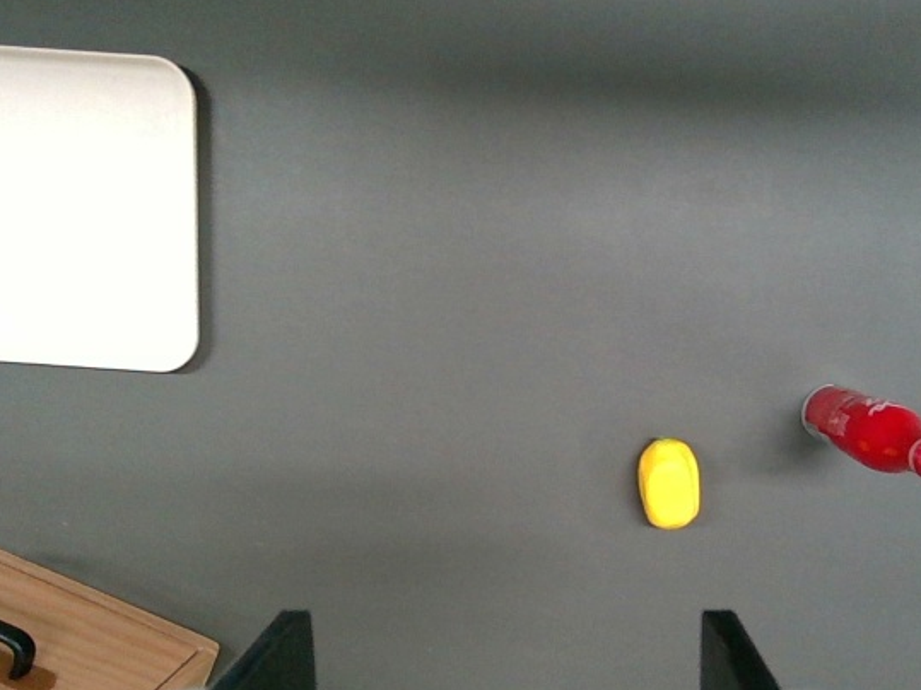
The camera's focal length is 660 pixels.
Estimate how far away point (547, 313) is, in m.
0.576
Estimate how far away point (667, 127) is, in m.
0.552
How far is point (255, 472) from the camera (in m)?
0.603
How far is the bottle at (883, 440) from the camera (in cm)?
47.1
